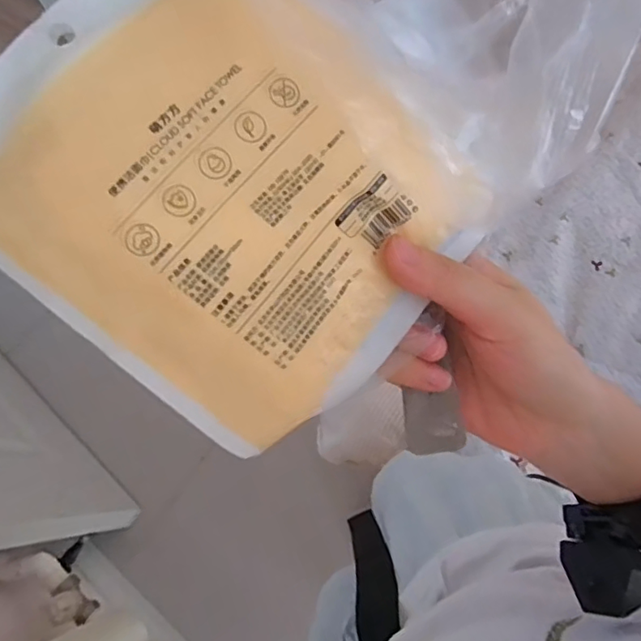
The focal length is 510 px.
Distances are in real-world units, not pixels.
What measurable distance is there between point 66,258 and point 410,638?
33.7 centimetres

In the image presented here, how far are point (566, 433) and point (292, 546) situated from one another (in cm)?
116.4

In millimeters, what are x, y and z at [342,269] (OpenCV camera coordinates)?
(8, -20, 183)

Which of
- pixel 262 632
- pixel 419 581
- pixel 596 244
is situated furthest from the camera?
pixel 262 632

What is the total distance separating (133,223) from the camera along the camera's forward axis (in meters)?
0.166

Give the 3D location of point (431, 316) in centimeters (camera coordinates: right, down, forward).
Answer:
(4.3, -0.3, 19.8)

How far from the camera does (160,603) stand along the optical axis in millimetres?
1251

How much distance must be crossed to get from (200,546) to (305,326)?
1236mm

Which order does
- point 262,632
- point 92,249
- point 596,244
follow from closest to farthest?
point 92,249 → point 596,244 → point 262,632

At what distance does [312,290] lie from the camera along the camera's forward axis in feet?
0.591

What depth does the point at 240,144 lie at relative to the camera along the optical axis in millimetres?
165

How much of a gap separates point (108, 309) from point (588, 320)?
2.611 feet

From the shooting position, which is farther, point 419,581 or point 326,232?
point 419,581

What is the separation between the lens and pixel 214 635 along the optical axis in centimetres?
124.9

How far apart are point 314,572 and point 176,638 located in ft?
1.014

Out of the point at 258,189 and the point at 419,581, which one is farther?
the point at 419,581

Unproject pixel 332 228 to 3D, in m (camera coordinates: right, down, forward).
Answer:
(0.005, -0.034, 0.181)

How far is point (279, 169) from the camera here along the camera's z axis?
0.169 m

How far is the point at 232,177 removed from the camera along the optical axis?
167 mm

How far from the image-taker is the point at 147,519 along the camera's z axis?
1.273m

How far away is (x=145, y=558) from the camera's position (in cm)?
126.0

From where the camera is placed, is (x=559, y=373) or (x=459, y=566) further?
(x=459, y=566)

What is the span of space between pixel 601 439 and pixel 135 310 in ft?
0.649
